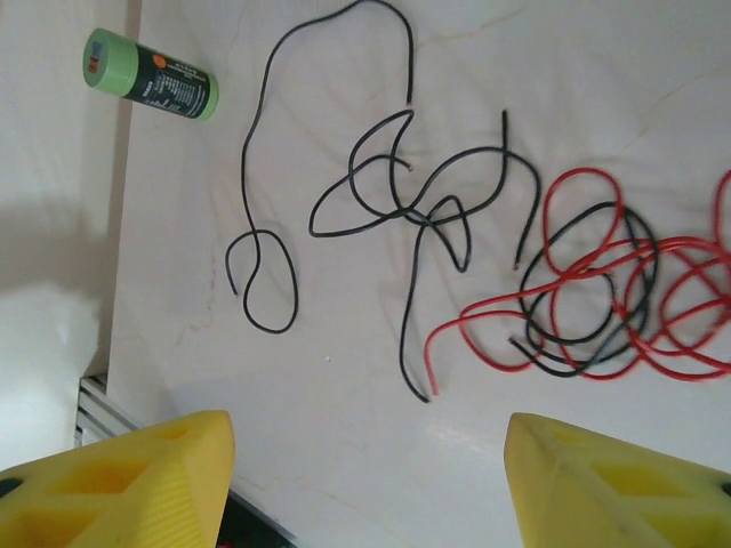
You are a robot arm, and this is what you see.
Q1. how far away is the spot at [208, 98] from the camera in this shot
I need it in cm.
A1. approx. 44.1 cm

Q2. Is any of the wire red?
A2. Yes, there is red wire on the right side.

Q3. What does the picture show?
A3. Tangled black and red wires lie on a pale surface beside a green-and-black cylindrical container, with two yellow gripper fingers at the bottom edge.

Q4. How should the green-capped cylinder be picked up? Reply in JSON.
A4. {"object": "green and black cylinder", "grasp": "close the fingers across its round sides, near the middle", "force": "gentle but firm", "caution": "it may roll, so center the grip before closing"}

